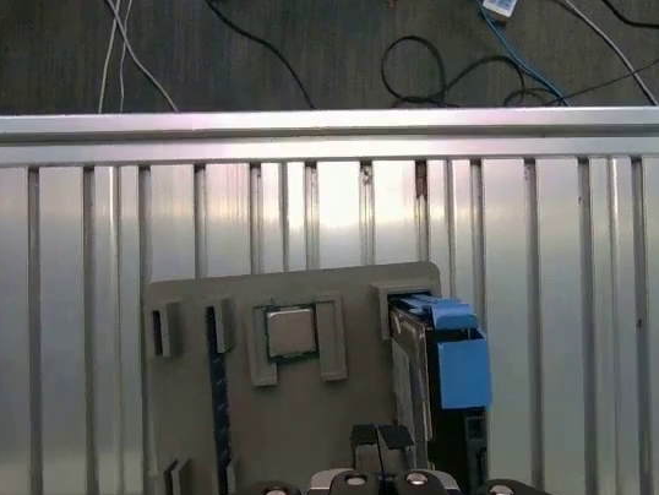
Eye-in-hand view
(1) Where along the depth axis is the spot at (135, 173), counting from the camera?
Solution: 0.355 metres.
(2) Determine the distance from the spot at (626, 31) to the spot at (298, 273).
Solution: 1.298 metres.
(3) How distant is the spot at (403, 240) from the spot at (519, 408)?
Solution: 0.148 metres.
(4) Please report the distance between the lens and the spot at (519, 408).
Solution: 0.344 metres.
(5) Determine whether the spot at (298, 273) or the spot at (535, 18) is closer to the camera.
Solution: The spot at (298, 273).
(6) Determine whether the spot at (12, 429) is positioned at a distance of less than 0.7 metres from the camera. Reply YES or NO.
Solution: YES.
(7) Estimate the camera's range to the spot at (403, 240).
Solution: 0.352 metres.
